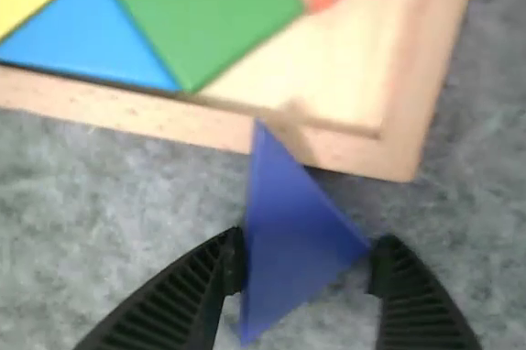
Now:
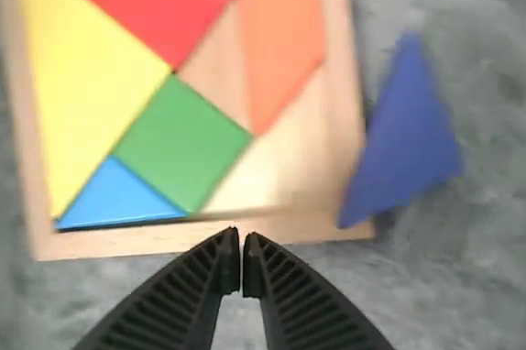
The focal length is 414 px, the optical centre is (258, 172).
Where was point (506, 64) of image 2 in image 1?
out of view
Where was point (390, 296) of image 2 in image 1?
[426, 225]
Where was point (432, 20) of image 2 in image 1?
out of view
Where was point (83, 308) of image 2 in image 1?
[27, 177]
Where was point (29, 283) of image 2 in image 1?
out of view
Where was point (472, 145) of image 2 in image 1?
out of view
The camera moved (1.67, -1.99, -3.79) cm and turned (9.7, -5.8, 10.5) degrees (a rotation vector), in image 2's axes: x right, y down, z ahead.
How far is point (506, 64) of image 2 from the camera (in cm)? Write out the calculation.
Same point in image 1: out of view, so can't triangulate
Estimated depth: about 14.0 cm
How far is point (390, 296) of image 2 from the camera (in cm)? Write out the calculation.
Same point in image 1: (426, 225)
Lens distortion: small
With the camera's turn undone = (426, 225) rotated by (-9.7, 5.8, -10.5) degrees = (498, 264)
Disparity in x = 498 - 390 = 108 px
Pixels from centre = 498 - 258 = 240 px
Depth = (focal length * move right - pixels from centre * move ahead) / disparity = (414 * 1.67 - 240 * (-3.79)) / 108 = (691.38 - (-909.6)) / 108 = 1600.98 / 108 = 14.8 cm
